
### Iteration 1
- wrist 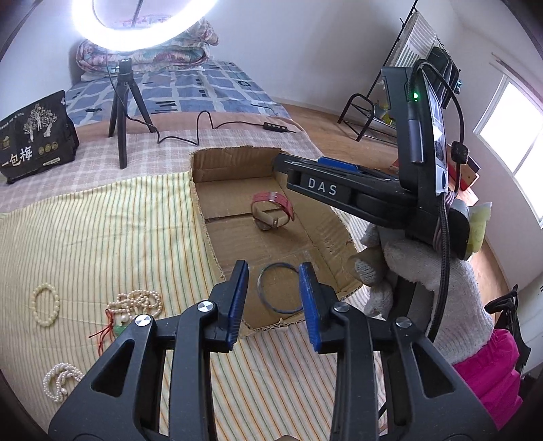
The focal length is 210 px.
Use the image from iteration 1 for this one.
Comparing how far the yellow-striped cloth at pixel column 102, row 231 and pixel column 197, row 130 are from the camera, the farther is pixel column 197, row 130.

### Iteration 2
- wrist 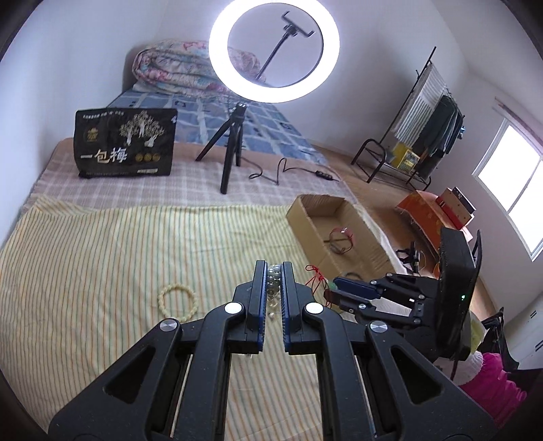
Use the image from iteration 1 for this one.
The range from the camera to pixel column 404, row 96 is 0.09 metres.
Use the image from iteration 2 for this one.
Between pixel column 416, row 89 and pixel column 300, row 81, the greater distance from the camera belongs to pixel column 416, row 89.
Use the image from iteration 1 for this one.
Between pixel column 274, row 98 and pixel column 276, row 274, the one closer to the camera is pixel column 276, row 274.
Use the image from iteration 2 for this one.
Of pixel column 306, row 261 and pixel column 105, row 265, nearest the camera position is pixel column 105, row 265.
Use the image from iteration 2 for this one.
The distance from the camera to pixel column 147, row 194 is 0.36 metres.
